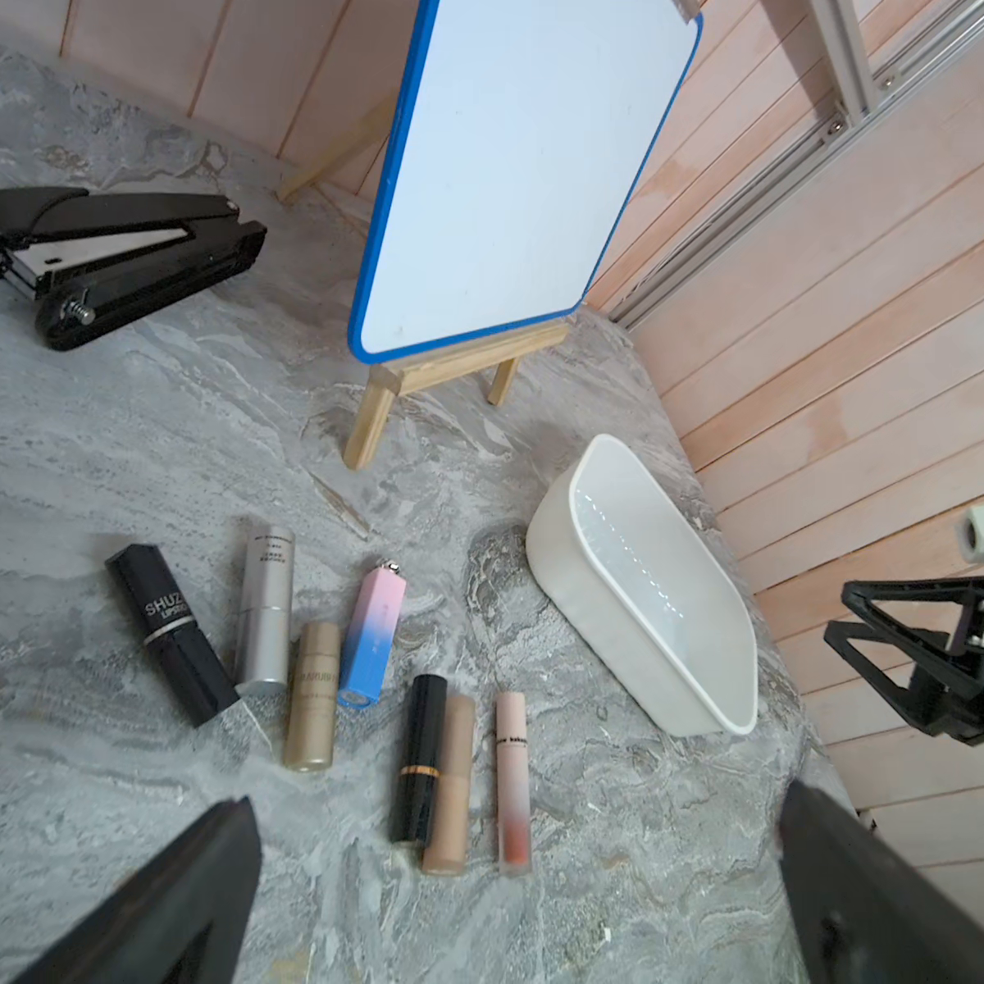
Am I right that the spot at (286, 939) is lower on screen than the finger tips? yes
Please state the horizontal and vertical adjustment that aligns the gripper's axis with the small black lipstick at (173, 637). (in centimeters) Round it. 14 cm to the left, 6 cm down
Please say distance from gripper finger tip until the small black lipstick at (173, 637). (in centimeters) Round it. 19 cm
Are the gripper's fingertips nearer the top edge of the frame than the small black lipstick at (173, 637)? no
